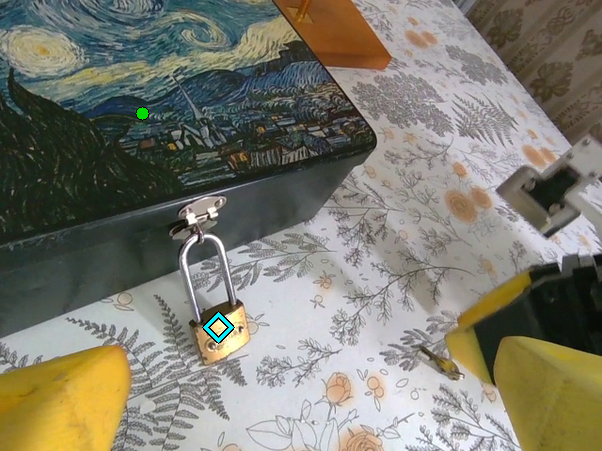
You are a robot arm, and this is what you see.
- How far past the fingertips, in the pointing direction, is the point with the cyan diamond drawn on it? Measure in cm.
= 7.9
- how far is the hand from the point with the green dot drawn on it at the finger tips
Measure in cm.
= 13.2
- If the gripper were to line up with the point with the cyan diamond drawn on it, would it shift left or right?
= left
